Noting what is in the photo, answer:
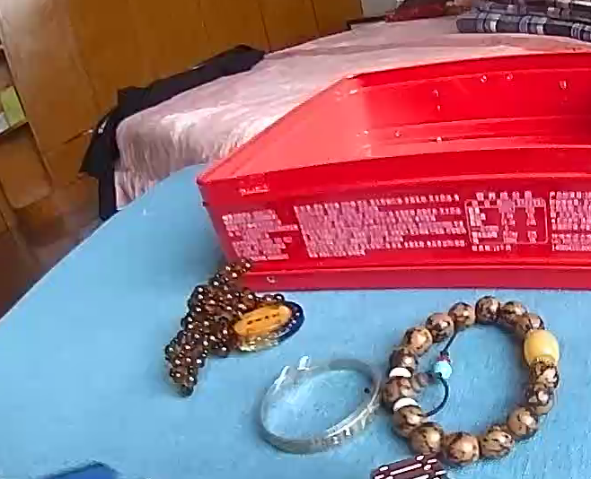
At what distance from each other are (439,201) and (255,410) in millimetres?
115

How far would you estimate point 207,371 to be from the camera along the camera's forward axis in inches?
9.93

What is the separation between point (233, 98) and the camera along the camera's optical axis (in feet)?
4.357

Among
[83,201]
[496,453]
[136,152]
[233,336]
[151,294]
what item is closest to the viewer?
[496,453]

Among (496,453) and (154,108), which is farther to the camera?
(154,108)

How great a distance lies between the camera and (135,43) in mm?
3101

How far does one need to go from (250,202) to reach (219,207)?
2.0 cm

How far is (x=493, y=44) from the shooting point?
123.1 cm

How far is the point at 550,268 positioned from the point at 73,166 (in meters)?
3.265

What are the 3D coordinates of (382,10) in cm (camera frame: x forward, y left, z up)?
(359.7, -50.1, 161.9)

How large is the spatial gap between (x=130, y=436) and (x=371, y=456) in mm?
115

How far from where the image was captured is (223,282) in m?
0.261

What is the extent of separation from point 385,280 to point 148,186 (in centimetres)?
139.2

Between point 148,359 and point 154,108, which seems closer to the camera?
point 148,359

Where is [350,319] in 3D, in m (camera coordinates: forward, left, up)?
(0.251, -0.025, -0.037)

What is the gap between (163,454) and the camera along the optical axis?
21.0 centimetres

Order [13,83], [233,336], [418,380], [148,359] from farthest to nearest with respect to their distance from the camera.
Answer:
[13,83], [148,359], [233,336], [418,380]

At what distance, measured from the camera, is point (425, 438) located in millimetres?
162

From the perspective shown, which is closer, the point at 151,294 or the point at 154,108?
the point at 151,294

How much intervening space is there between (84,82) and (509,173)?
3.247 metres

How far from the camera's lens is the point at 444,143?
439mm

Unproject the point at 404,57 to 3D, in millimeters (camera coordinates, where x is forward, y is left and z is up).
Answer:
(1261, -234, 443)

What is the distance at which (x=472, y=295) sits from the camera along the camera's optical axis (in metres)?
0.239
